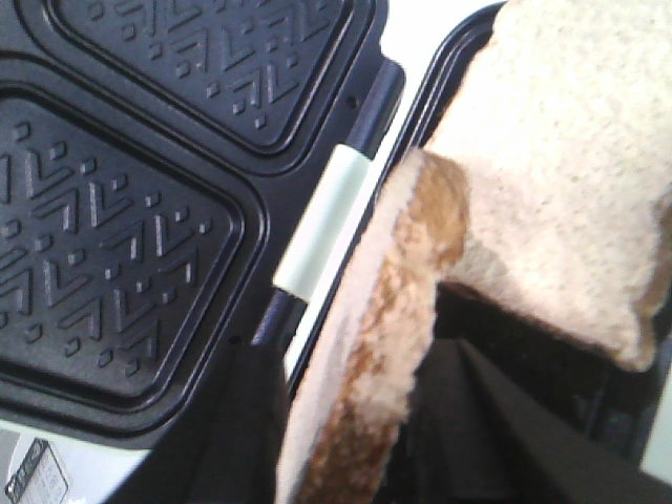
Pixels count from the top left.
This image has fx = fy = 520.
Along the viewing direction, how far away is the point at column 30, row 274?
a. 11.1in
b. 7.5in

b. 7.5in

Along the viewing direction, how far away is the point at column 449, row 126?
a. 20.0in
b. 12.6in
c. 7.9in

c. 7.9in

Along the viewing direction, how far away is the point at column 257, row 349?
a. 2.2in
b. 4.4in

b. 4.4in

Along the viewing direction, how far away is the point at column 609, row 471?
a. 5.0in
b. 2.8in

b. 2.8in

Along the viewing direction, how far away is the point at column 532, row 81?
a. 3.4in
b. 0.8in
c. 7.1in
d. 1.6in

c. 7.1in

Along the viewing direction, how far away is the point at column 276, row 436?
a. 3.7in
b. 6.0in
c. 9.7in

a. 3.7in

